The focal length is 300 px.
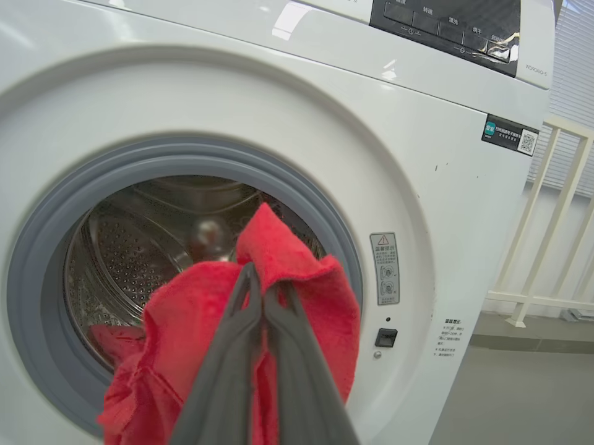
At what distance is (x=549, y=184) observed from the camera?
3.950ft

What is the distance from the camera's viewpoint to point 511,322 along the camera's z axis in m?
1.34

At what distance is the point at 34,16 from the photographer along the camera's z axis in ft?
0.56

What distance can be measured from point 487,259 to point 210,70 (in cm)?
30.9

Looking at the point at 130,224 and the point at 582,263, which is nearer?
the point at 130,224

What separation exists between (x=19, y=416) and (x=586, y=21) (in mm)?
1701

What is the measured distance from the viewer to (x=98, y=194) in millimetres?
213

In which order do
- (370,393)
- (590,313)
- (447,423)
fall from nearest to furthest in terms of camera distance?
(370,393), (447,423), (590,313)

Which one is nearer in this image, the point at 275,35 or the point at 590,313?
the point at 275,35

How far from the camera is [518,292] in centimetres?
134.6

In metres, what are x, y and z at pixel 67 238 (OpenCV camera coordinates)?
(-0.189, 0.013, 0.232)

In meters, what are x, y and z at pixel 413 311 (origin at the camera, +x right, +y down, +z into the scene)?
(0.119, 0.093, 0.324)

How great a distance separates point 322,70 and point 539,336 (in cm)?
153.0

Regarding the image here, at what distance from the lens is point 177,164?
219mm

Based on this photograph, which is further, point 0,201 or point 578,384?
point 578,384

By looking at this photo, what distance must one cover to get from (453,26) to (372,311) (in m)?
0.27

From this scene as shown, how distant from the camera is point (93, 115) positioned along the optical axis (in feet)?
0.66

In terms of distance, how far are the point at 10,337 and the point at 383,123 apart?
356 millimetres

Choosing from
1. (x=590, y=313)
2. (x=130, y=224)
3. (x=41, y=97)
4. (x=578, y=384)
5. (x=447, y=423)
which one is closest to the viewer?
(x=41, y=97)

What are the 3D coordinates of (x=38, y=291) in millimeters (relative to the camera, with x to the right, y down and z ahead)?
(-209, 56, 225)

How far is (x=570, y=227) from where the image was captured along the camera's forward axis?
50.61 inches

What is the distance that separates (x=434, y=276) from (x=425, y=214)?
66 mm

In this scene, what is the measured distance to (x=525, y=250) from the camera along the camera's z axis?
1293mm
